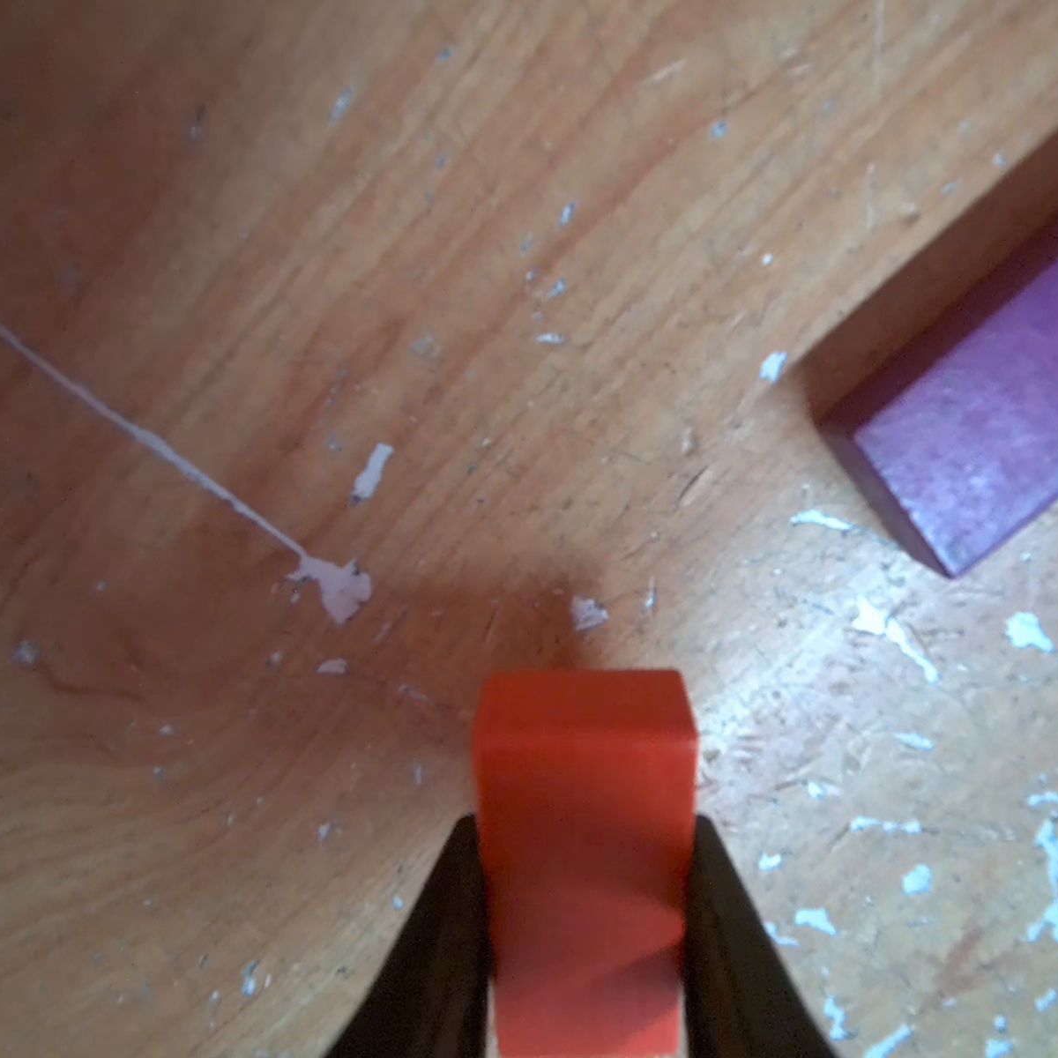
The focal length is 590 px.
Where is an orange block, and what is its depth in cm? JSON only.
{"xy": [584, 743], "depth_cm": 7.5}
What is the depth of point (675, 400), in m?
0.10
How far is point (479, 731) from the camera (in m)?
0.08
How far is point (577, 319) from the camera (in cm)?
9.4
